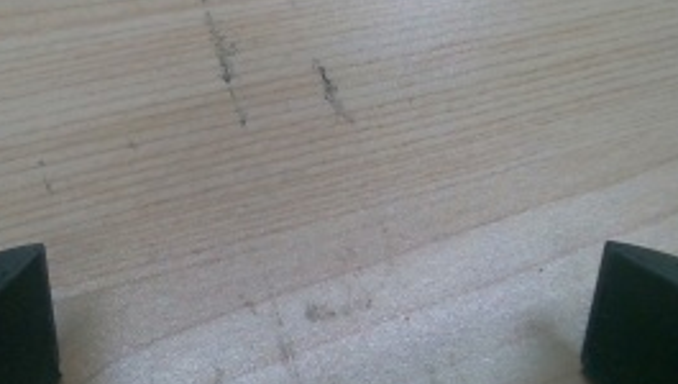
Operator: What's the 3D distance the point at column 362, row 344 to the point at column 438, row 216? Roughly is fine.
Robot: Around 0.03 m.
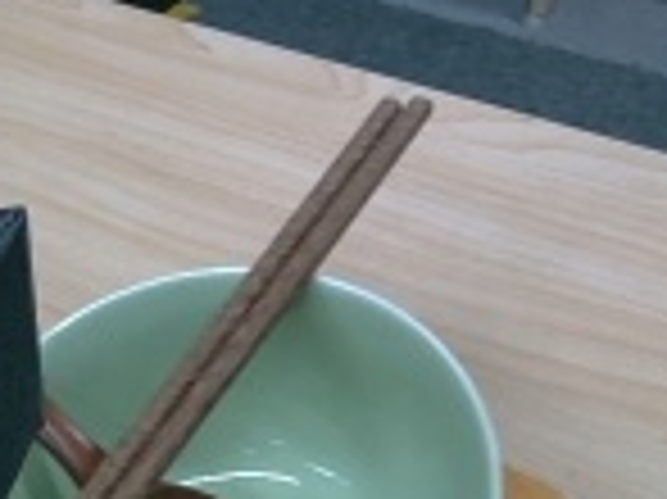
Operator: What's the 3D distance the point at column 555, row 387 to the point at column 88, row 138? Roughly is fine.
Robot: Around 0.22 m.
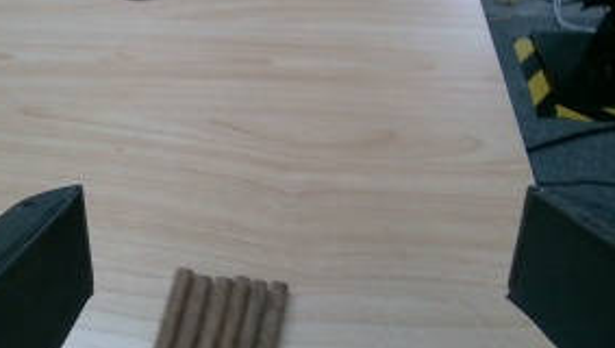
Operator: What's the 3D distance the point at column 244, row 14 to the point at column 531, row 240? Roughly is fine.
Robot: Around 0.29 m.
